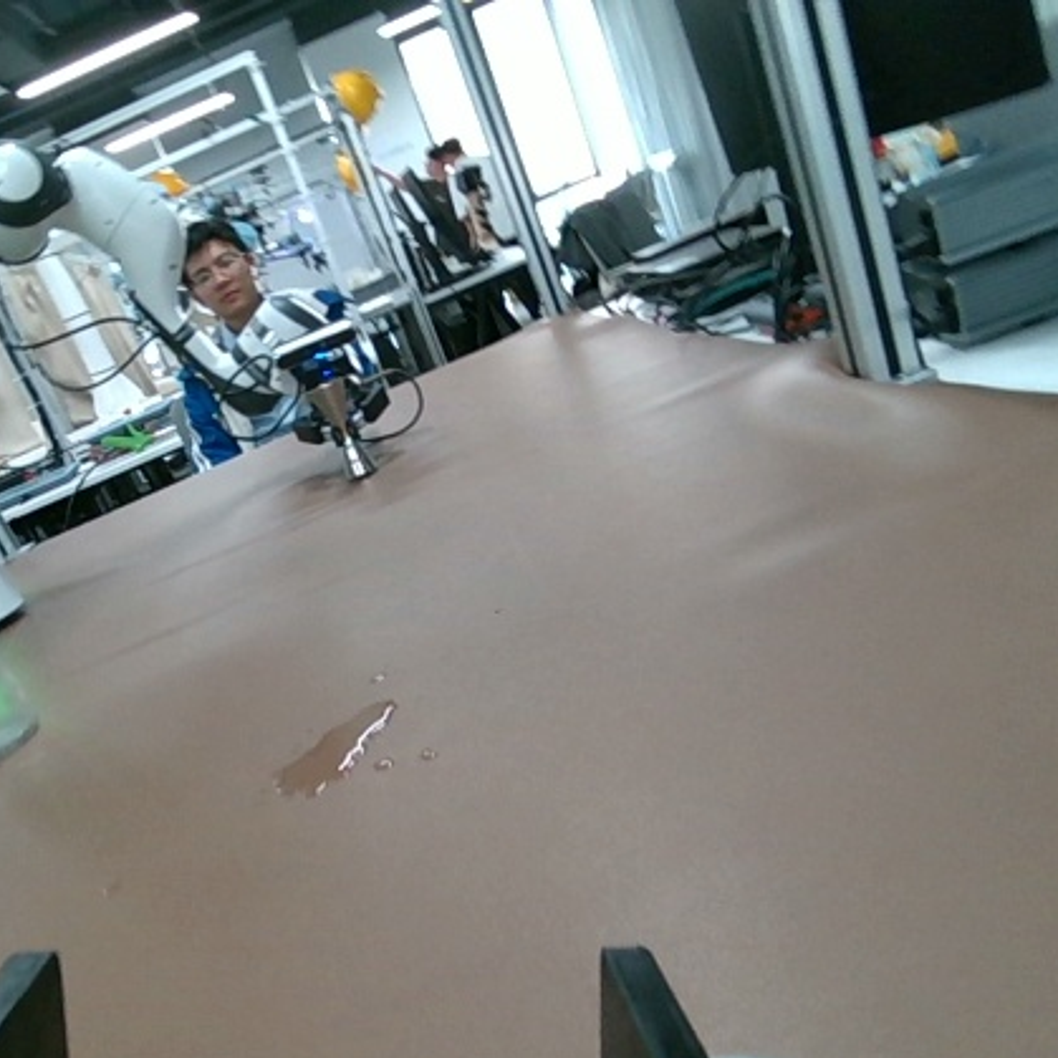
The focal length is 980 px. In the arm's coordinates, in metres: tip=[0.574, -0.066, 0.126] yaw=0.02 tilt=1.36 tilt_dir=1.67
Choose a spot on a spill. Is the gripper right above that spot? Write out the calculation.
Spill: pixel (334, 756)
Where the gripper would land: below the picture
Offset right in the picture ≈ -0.074 m
Offset up in the picture ≈ 0.360 m
Picture right, in the arm's axes = (cos(yaw), sin(yaw)) = (cos(0.02), sin(0.02)) = (1.000, 0.020)
Picture up, in the arm's axes = (-sin(yaw), cos(yaw)) = (-0.020, 1.000)
Move = offset right × picture right + offset up × picture up = -0.074 × (1.000, 0.020) + 0.360 × (-0.020, 1.000) = (-0.081, 0.359) m
Goal = tip + move = (0.574, -0.066) + (-0.081, 0.359) = (0.493, 0.293) m
Distance to move = √((-0.081)² + 0.359²) = 0.368 m
Lined up (within 0.02 m)? 0.368 ≥ 0.02, so no
